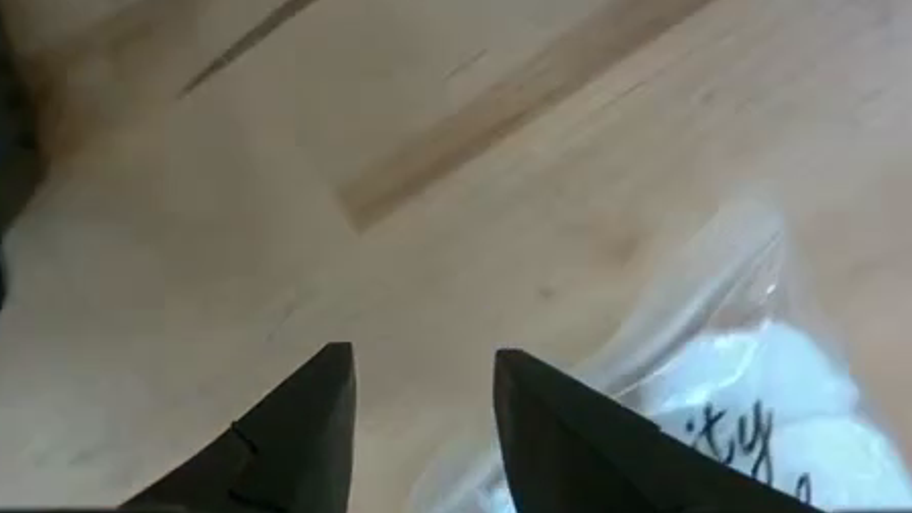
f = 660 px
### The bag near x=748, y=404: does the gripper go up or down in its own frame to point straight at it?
down

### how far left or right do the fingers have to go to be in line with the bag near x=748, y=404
7.9 cm right

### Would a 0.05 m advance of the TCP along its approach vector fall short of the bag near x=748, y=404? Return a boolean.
false

